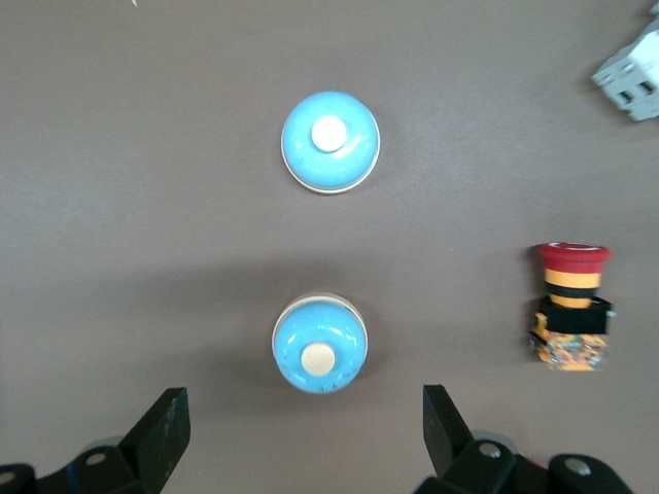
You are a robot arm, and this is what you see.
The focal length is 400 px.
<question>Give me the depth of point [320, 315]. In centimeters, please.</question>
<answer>24.6 centimeters.</answer>
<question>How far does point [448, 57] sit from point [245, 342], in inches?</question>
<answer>9.3 inches.</answer>
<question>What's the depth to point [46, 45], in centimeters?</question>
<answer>26.8 centimeters.</answer>
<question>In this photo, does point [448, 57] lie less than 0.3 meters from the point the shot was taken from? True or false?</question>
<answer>True.</answer>
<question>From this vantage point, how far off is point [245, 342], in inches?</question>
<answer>11.0 inches.</answer>
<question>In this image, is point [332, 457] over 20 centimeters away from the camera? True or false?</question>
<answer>True.</answer>
